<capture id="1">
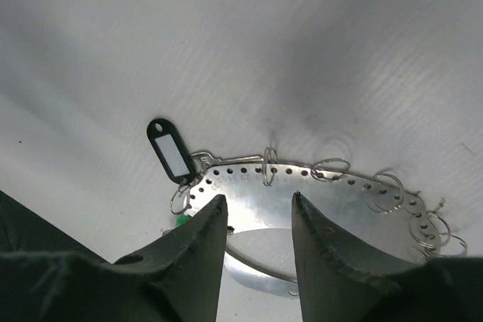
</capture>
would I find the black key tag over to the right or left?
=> left
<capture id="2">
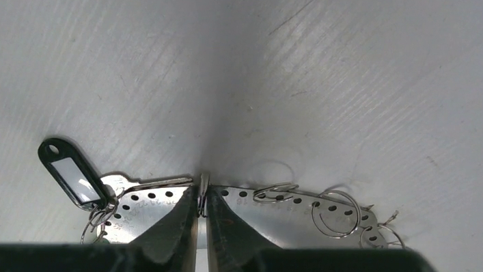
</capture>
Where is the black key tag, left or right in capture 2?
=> left
